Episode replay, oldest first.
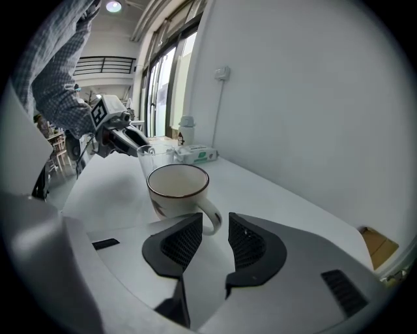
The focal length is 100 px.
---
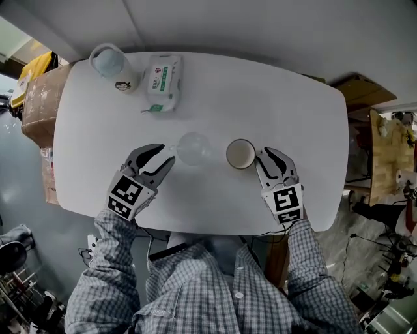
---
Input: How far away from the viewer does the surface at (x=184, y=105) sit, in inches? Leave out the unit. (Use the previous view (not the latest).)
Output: 29.5
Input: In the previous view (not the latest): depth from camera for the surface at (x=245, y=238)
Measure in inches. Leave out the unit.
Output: 2.8
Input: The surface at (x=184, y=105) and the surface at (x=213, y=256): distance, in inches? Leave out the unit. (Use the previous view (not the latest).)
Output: 36.7
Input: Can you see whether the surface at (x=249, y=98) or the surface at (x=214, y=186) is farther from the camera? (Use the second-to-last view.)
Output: surface at (x=249, y=98)
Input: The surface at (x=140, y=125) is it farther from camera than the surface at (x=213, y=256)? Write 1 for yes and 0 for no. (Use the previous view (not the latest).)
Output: 1
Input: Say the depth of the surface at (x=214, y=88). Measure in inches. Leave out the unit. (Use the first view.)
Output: 21.8
